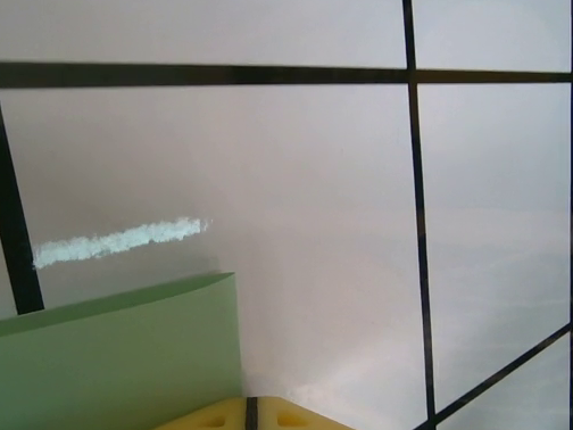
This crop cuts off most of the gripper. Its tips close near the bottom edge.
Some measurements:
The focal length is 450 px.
Q: Before grasping the sheet located at (55,389), what lateral and vertical alignment move is needed?
A: 3.1 cm left; 2.2 cm up
